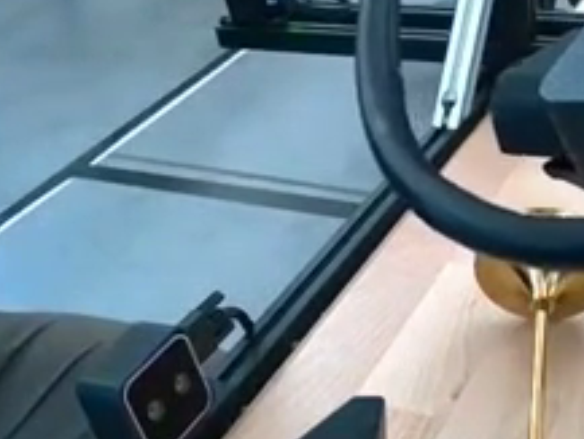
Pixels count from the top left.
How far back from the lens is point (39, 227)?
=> 2.29 meters
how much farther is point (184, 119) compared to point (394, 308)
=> 2.23 meters
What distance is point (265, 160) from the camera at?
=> 2.38 meters
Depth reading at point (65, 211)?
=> 2.33 meters
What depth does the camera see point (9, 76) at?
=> 3.23 meters
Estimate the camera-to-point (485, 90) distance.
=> 0.65 meters
